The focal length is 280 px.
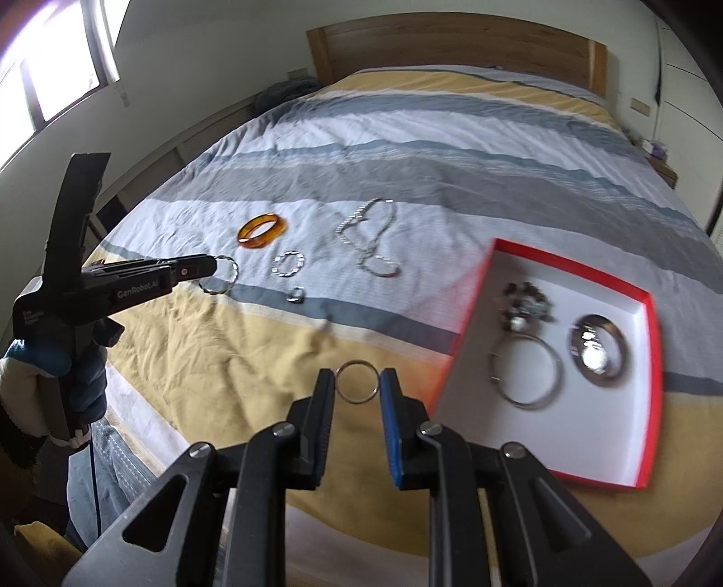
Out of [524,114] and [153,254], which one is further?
[524,114]

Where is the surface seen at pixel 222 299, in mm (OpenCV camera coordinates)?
(-171, -5, 323)

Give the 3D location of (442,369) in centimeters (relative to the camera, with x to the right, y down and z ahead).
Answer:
(7.1, 5.5, 22.2)

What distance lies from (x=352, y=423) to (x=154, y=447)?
218mm

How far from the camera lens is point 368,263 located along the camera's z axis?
30.8 centimetres

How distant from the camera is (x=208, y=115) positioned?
4.058 feet

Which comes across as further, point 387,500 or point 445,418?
point 445,418

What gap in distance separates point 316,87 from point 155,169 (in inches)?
45.14

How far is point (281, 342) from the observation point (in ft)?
0.865

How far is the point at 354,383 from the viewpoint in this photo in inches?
8.71

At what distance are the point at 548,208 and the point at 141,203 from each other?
3.293ft

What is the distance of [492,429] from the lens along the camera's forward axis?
0.605 ft

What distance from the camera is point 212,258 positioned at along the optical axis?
21.7 cm

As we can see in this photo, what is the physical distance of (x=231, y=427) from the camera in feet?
0.695

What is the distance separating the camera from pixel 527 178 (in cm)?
38.3

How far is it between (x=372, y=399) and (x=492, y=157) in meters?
0.502

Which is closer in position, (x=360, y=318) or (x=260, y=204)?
(x=360, y=318)
